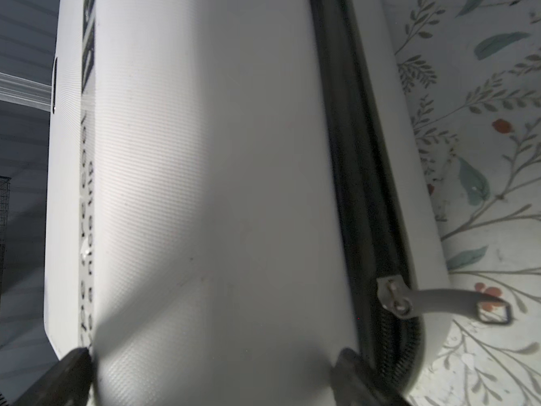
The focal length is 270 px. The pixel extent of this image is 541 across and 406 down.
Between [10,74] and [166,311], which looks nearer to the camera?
[166,311]

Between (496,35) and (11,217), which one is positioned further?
(11,217)

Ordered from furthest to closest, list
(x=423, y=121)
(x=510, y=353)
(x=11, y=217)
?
(x=11, y=217) → (x=423, y=121) → (x=510, y=353)

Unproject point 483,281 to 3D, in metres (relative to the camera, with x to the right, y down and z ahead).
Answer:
(0.126, 0.045, 0.196)

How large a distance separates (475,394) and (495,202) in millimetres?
110

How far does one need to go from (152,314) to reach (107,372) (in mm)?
25

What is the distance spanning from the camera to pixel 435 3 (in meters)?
0.225

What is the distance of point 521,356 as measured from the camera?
184mm

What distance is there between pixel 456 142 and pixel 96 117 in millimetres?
219

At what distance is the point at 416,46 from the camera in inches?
9.10

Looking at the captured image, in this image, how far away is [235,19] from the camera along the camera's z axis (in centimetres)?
8.4

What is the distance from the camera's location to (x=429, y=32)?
8.91 inches

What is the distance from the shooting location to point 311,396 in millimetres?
92

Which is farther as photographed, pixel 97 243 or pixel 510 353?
pixel 510 353

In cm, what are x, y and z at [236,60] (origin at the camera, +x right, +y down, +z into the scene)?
(-1.1, -4.0, 8.2)

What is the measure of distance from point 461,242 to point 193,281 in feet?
0.625

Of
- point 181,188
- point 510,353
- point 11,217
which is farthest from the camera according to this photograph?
point 11,217

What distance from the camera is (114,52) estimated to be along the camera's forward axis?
84 mm

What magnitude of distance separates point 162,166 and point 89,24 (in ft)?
0.252

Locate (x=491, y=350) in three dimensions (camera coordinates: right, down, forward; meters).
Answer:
(0.127, 0.082, 0.191)

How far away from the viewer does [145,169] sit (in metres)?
0.078

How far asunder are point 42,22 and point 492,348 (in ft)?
2.333

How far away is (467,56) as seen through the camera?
21.1 cm
